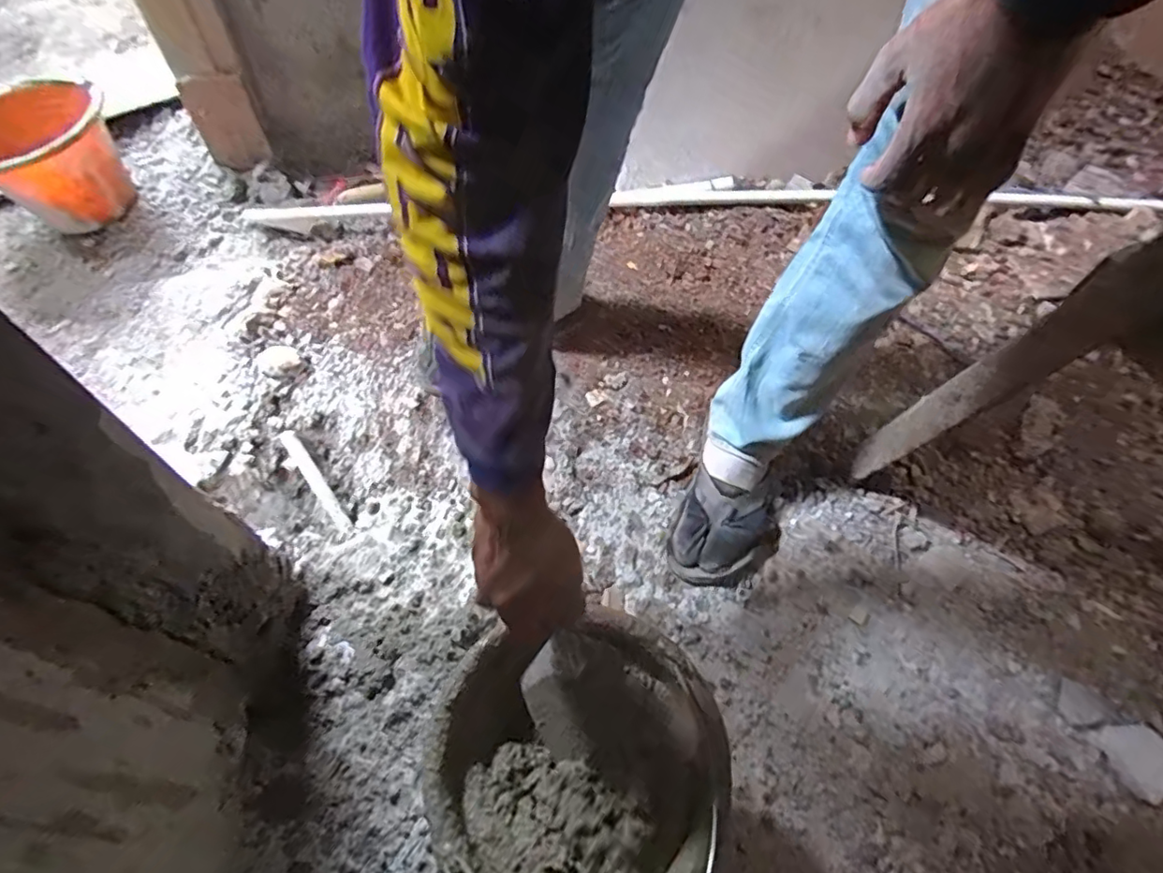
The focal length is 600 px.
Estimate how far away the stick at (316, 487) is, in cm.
85.3
